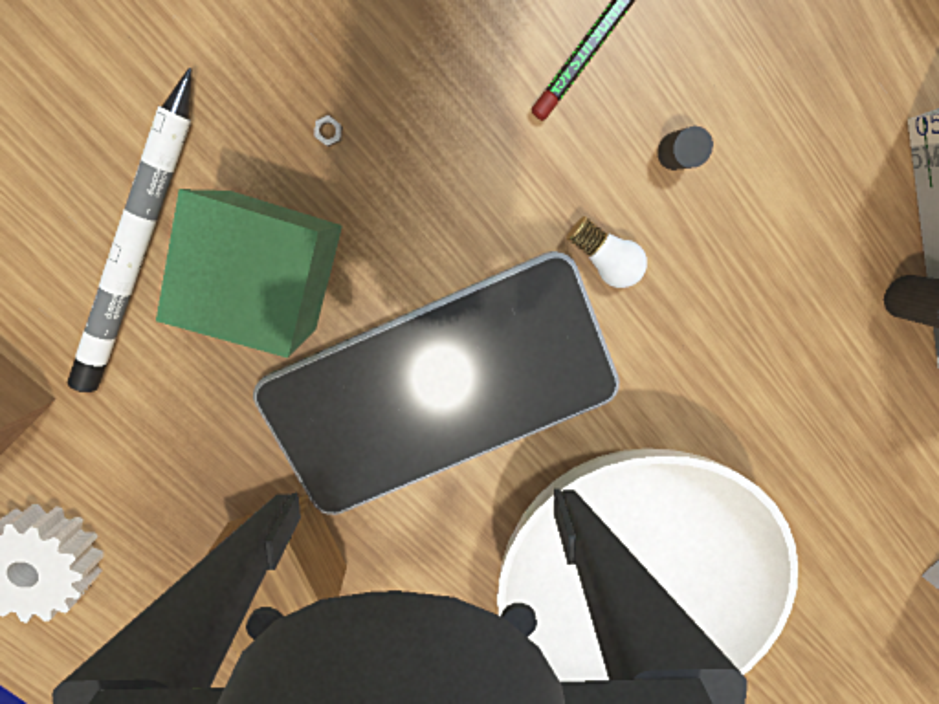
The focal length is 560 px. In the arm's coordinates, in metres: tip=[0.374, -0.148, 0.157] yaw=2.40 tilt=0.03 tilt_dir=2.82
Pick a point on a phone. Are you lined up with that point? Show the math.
Phone: at (441, 384)
Going straight down, the gripper lands at: (433, 382)
Gap right in the picture ≈ 0.004 m
Gap up in the picture ≈ -0.001 m
Picture right, in the arm's axes = (cos(yaw), sin(yaw)) = (cos(2.40), sin(2.40)) = (-0.737, 0.675)
Picture up, in the arm's axes = (-sin(yaw), cos(yaw)) = (-0.675, -0.737)
Move = gap right × picture right + gap up × picture up = 0.004 × (-0.737, 0.675) + (-0.001) × (-0.675, -0.737) = (-0.002, 0.003) m
Goal = tip + move = (0.374, -0.148) + (-0.002, 0.003) = (0.372, -0.145) m
Distance to move = √((-0.002)² + 0.003²) = 0.004 m
Lined up (within 0.02 m)? 0.004 < 0.02, so yes
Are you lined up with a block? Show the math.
Block: at (246, 270)
Going straight down, the gripper lands at: (433, 382)
Gap right in the picture ≈ -0.061 m
Gap up in the picture ≈ 0.053 m
Picture right, in the arm's axes = (cos(yaw), sin(yaw)) = (cos(2.40), sin(2.40)) = (-0.737, 0.675)
Picture up, in the arm's axes = (-sin(yaw), cos(yaw)) = (-0.675, -0.737)
Move = gap right × picture right + gap up × picture up = -0.061 × (-0.737, 0.675) + 0.053 × (-0.675, -0.737) = (0.009, -0.080) m
Goal = tip + move = (0.374, -0.148) + (0.009, -0.080) = (0.383, -0.228) m
Distance to move = √(0.009² + (-0.080)²) = 0.081 m
Lined up (within 0.02 m)? 0.081 ≥ 0.02, so no
